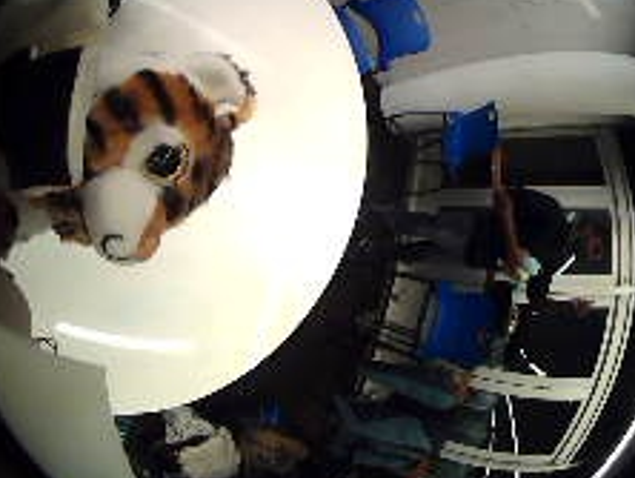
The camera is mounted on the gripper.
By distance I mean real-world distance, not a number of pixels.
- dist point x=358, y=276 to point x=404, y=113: 1.55 m
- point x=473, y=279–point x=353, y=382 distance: 1.62 m
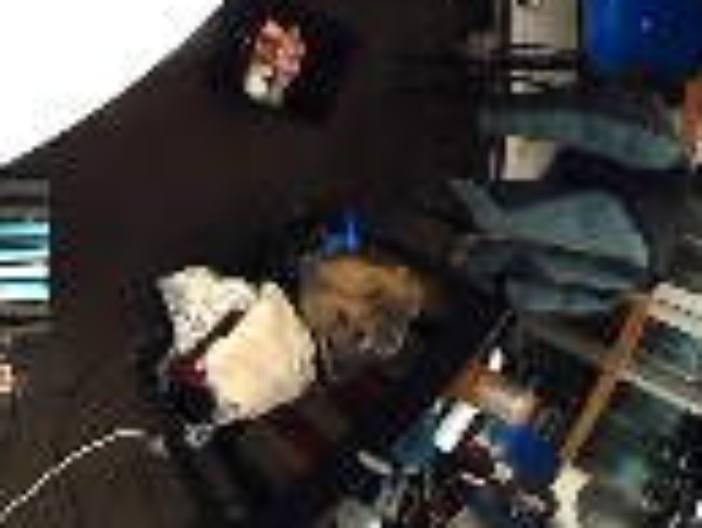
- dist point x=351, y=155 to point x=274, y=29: 0.59 m
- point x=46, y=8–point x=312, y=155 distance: 1.21 m
